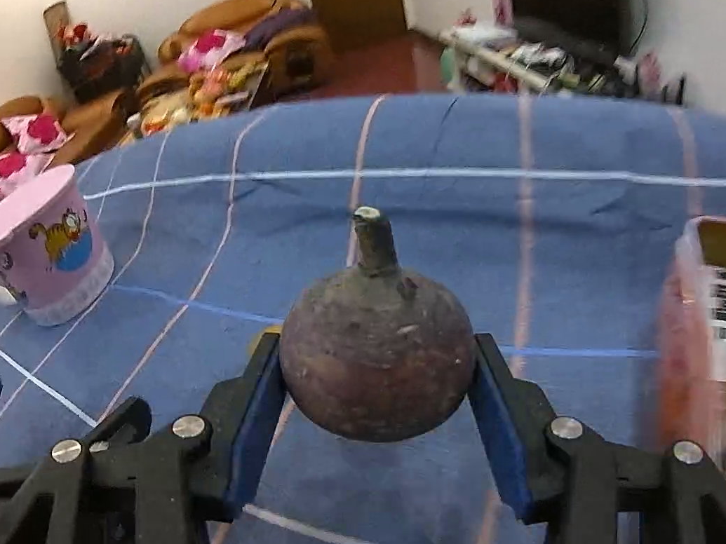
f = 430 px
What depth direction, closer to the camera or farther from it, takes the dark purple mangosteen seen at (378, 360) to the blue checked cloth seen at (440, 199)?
farther
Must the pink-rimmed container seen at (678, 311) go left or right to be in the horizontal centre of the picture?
left
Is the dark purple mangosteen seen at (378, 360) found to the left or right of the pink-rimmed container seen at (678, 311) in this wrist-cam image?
left
